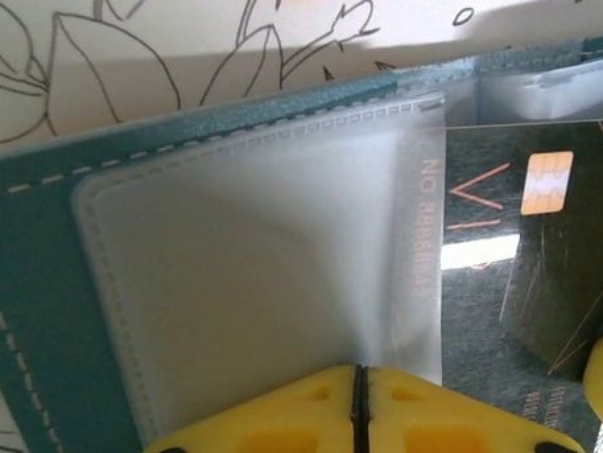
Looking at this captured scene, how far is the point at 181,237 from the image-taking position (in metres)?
0.07

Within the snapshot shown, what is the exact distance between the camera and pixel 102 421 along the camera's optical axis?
7.7 cm

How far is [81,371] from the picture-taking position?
0.237 feet

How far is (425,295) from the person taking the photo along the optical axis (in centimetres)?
8.8

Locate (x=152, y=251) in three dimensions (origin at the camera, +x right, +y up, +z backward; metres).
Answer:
(-0.019, -0.003, -0.070)

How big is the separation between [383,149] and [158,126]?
1.24 inches

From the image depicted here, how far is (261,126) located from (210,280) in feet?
0.08

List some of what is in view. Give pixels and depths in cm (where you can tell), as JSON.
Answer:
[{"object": "clear sleeve", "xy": [255, 242]}, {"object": "black card", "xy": [583, 227], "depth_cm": 9.2}]

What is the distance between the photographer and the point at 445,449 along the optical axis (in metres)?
0.07

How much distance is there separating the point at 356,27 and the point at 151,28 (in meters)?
0.03

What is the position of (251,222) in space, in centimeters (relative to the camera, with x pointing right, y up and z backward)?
(-0.7, 0.1, -7.3)

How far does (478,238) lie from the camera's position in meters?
0.09

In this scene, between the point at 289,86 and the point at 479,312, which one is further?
the point at 479,312

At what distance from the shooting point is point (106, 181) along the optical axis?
64 millimetres

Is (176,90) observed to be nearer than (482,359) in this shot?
Yes

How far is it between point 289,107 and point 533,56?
0.148 feet

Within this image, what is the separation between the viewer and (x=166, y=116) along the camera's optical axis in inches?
2.59

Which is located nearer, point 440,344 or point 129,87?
point 129,87
